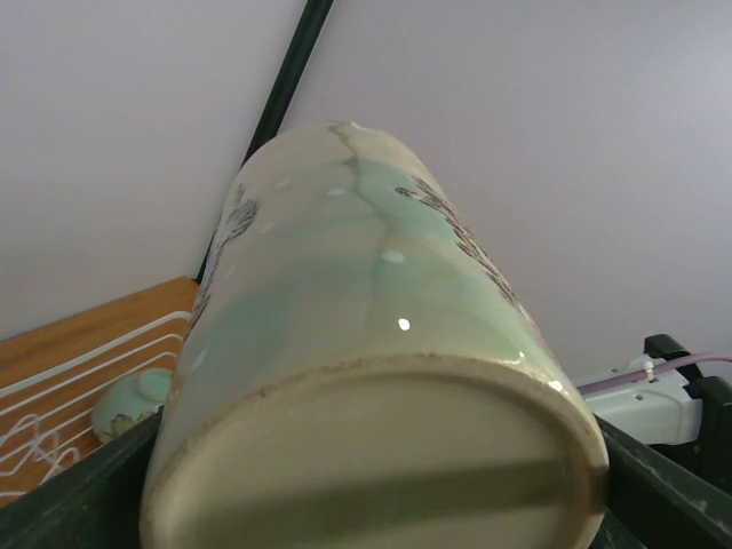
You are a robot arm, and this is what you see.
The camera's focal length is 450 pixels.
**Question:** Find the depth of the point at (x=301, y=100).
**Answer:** 32.7 in

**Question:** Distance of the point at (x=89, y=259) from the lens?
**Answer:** 25.8 in

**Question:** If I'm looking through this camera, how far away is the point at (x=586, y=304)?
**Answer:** 28.4 in

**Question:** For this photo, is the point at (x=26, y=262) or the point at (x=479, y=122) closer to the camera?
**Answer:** The point at (x=26, y=262)

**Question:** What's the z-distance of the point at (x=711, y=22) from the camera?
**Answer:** 22.4 in

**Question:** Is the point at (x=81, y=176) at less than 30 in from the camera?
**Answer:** Yes

